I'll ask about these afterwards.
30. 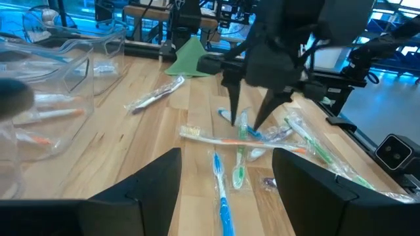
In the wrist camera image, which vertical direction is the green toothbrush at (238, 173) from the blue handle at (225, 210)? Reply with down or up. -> up
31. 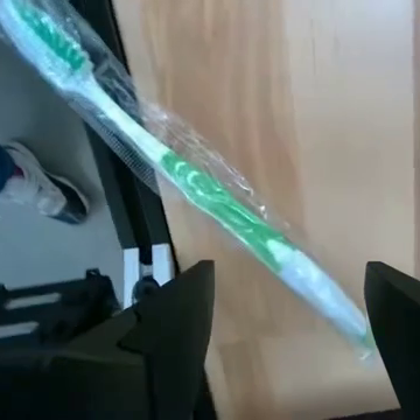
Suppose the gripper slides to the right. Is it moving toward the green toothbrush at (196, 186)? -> no
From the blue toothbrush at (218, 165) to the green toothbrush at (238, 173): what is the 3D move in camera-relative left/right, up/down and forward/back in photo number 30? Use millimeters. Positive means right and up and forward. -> +27, -10, -8
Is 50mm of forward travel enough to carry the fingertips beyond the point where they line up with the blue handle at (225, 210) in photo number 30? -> no
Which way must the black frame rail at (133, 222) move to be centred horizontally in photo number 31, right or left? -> right
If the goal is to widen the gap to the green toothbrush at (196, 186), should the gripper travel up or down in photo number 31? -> down
